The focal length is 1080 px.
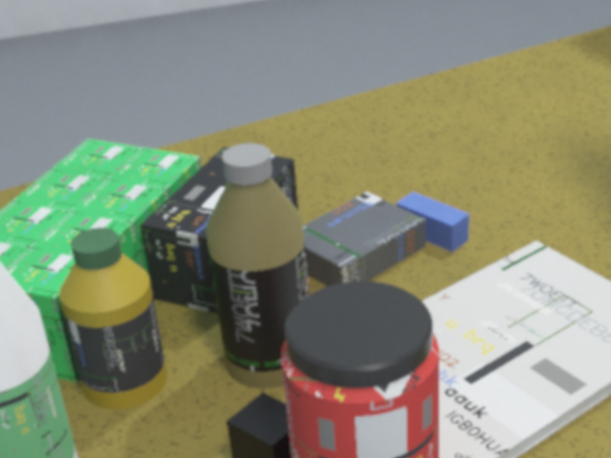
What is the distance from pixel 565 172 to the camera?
3.175 feet

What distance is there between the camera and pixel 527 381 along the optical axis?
70.9 centimetres

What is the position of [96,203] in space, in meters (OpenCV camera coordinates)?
(-0.156, -0.019, 0.825)

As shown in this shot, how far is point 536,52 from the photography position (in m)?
1.20

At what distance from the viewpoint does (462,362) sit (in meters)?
0.73

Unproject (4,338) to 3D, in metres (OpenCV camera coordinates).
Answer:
(-0.155, 0.057, 0.570)

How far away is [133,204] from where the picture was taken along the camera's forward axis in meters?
0.82

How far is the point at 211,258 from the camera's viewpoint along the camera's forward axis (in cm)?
70.7

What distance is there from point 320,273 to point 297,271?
13.3 cm

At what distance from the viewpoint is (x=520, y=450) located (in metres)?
0.67

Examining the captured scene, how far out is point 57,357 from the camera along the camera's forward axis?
29.74 inches

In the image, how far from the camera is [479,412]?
2.253 feet

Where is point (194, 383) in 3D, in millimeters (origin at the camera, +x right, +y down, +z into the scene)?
(-77, 108, 753)
